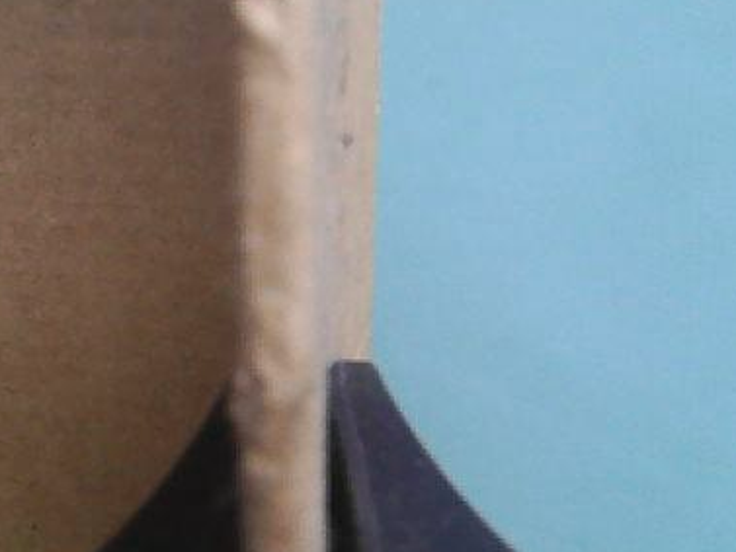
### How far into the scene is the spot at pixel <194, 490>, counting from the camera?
It's about 8.9 cm away.

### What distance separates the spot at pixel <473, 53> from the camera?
The depth is 38.9 cm.

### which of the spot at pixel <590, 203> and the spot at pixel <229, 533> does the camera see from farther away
The spot at pixel <590, 203>, it's more distant.

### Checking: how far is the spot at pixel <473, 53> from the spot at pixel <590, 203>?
Estimated: 7.6 cm.

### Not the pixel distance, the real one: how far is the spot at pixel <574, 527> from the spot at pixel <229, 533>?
approx 30.7 cm

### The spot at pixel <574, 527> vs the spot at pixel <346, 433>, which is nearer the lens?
That's the spot at pixel <346, 433>.

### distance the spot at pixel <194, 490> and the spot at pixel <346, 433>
It's about 1.8 cm.

